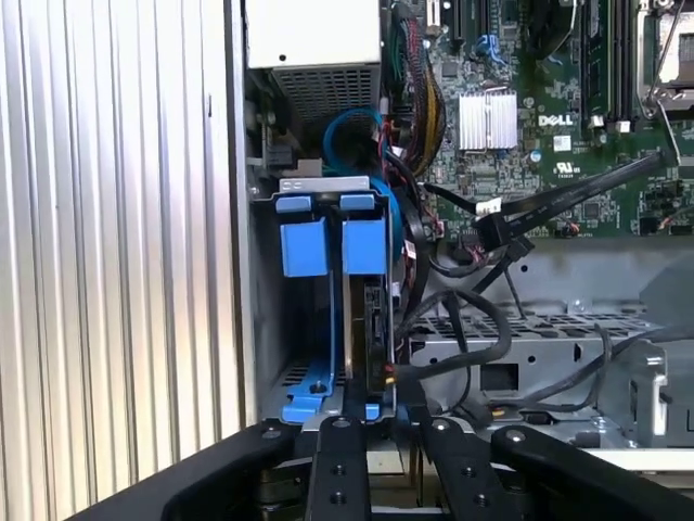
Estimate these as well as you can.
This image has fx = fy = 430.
Please report how much more distance separates the camera from pixel 35,269 than from pixel 240,472. Give it in centimeters. Digits only.
28.4

Give me the range from the camera to pixel 58,210. Give it in centimeters. Digits only.
37.6

Pixel 342,503 and pixel 516,109: which is further from the camera?
pixel 516,109

Which is further off, pixel 375,180 or pixel 613,193?
pixel 613,193

need distance pixel 516,109 to pixel 613,193
Give it in centimeters. Digits only.
10.2

